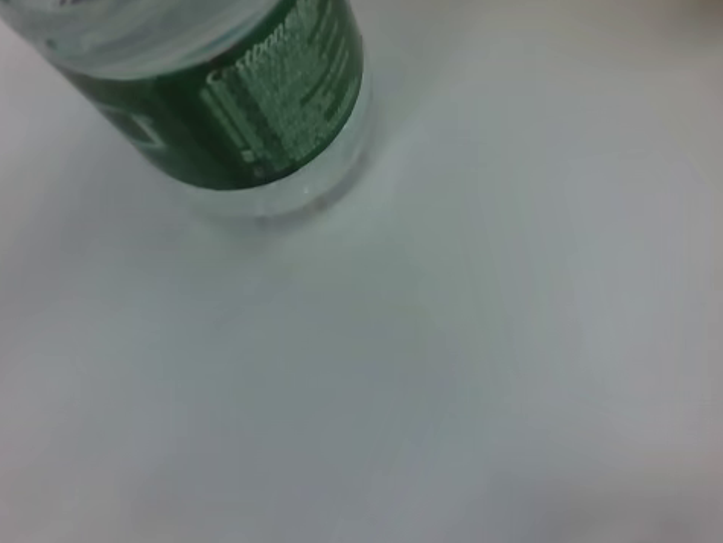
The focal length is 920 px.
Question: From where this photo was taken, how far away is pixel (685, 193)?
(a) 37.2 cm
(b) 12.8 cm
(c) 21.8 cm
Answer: (c) 21.8 cm

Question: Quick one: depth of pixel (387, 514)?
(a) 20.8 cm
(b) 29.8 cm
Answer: (a) 20.8 cm

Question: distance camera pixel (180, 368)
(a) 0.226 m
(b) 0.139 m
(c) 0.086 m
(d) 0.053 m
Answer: (a) 0.226 m

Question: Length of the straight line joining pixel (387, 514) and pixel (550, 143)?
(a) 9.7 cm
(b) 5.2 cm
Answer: (a) 9.7 cm

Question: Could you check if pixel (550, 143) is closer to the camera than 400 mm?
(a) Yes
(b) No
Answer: (a) Yes

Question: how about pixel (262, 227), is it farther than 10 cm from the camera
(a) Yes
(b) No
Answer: (a) Yes

